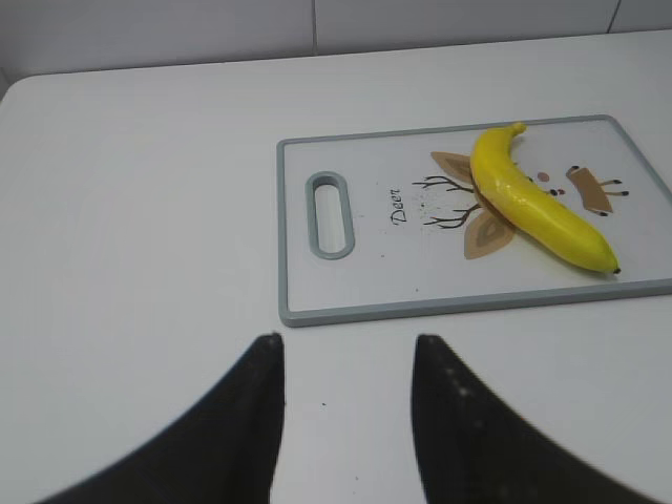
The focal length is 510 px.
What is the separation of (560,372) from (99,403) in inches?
13.03

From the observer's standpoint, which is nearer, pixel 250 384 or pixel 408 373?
pixel 250 384

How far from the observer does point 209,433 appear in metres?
0.077

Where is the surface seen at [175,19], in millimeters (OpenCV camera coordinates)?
(-197, -261, 624)

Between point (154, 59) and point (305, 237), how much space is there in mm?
362

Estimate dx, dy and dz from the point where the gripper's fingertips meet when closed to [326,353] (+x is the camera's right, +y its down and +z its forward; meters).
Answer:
(-0.013, 0.056, 0.270)

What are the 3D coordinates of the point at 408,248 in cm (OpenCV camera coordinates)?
(6.0, 1.1, 45.0)

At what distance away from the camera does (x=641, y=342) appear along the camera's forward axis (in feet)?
1.285

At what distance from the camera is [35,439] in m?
0.351

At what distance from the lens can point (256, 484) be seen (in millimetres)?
91

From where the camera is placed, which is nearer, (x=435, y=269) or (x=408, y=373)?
(x=408, y=373)

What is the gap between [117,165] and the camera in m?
0.539

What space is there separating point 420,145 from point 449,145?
3.1cm

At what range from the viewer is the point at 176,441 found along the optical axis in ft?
0.246

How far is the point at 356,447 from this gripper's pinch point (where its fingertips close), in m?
0.248

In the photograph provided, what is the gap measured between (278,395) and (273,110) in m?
0.525

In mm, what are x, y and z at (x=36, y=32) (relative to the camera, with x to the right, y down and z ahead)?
(-360, -242, 616)

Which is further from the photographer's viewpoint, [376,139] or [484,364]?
[376,139]

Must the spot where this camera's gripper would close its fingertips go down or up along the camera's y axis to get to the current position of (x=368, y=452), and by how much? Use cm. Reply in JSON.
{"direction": "down", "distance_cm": 11.0}

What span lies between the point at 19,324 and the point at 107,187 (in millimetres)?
160

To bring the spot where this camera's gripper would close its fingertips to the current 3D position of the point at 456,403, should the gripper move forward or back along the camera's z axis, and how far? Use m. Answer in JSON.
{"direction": "back", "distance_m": 0.033}

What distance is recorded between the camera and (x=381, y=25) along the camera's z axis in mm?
659

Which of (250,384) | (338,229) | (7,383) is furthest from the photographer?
(338,229)

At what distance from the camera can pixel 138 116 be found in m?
0.596

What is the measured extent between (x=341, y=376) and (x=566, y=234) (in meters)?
0.213

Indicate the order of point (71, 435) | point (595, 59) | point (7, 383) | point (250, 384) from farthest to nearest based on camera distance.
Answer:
point (595, 59) → point (7, 383) → point (71, 435) → point (250, 384)

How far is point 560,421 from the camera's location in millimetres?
353
